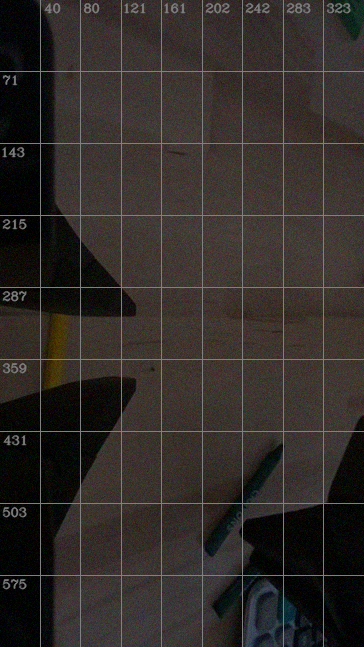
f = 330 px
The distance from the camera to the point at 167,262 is 0.177 m.
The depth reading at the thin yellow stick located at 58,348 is 0.151 m.
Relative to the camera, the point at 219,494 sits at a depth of 0.216 m.
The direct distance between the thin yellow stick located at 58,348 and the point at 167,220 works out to 0.086 m.
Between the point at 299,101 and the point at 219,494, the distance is 0.265 m.
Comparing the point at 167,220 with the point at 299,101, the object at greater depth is the point at 299,101.
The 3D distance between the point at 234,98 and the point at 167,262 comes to 0.104 m.
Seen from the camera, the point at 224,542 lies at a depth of 0.224 m.
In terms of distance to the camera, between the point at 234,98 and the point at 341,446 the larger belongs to the point at 341,446.
